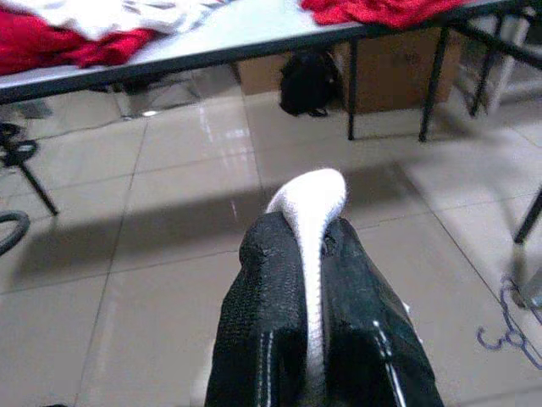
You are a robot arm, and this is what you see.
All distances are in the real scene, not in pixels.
<question>The spot at x=72, y=25 and the spot at x=507, y=365: distance?</question>
<answer>106.8cm</answer>
<question>Taking depth into account, what's the distance between the spot at x=95, y=355 and the spot at x=499, y=348?</question>
<answer>99.3cm</answer>
<question>Which of the spot at x=507, y=365 and the spot at x=72, y=25 is at the greater distance from the camera?</question>
<answer>the spot at x=507, y=365</answer>
<question>Taking depth into account, what's the distance between the spot at x=506, y=329 and the spot at x=21, y=41?</question>
<answer>111.7cm</answer>
